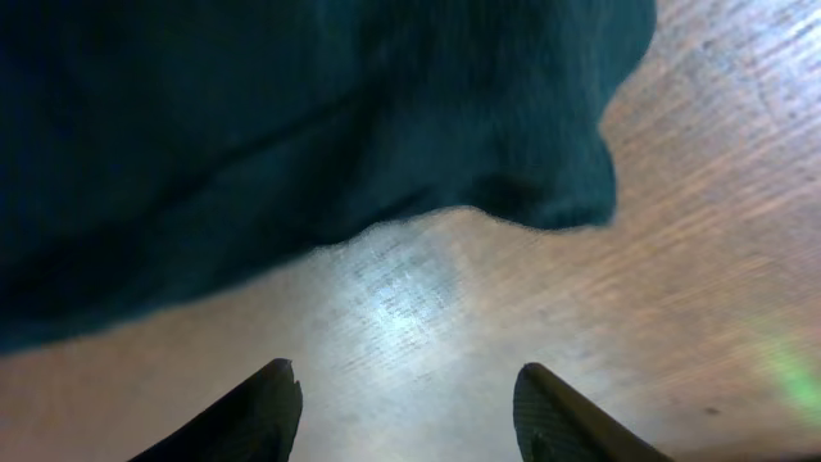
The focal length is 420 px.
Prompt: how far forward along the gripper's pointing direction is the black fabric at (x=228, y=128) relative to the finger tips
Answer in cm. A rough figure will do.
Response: 2

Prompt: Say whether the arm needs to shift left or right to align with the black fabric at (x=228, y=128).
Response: left

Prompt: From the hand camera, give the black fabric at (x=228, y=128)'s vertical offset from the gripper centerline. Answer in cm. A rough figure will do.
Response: 5 up

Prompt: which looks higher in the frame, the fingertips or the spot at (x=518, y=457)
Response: the fingertips

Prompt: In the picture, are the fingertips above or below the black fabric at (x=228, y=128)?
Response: below

